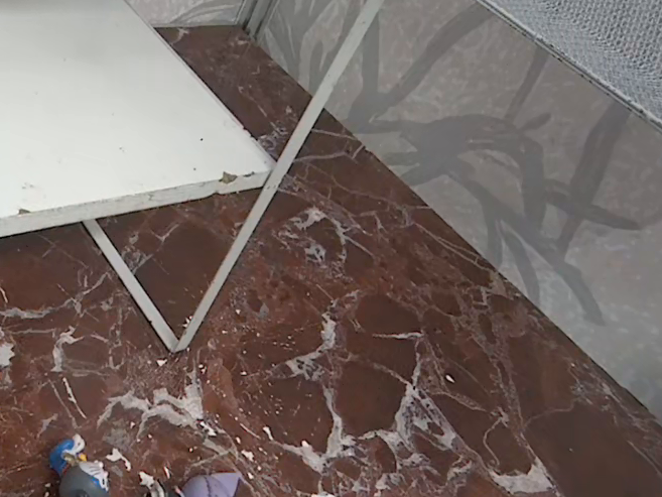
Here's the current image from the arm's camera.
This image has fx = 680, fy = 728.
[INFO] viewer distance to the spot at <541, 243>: 888mm
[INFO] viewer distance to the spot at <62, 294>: 479mm
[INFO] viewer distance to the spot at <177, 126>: 398mm
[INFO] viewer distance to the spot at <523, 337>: 761mm
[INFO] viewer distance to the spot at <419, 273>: 753mm
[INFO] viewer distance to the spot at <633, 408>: 767mm
